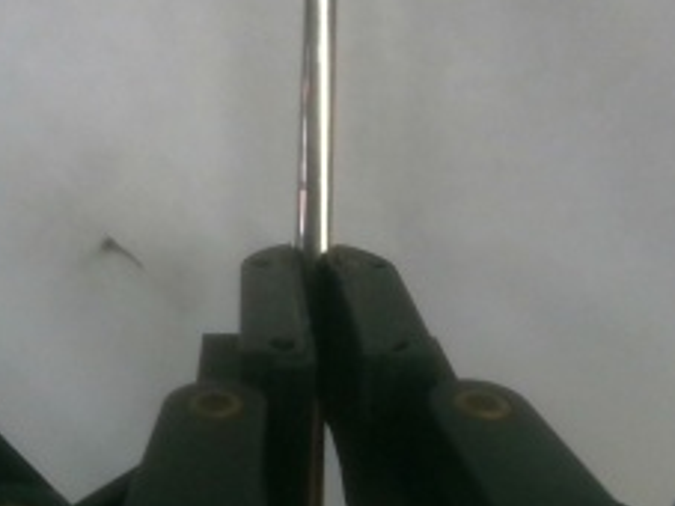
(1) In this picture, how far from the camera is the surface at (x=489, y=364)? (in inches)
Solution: Roughly 5.4 inches.
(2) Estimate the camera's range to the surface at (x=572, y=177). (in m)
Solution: That's 0.136 metres.
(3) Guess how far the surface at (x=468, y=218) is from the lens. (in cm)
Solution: Estimated at 13.4 centimetres.
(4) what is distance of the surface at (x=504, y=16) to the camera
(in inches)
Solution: 5.2 inches, roughly.
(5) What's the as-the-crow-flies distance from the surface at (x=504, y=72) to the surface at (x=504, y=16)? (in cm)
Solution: Around 1.1 centimetres.
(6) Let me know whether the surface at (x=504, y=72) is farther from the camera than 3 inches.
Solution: yes
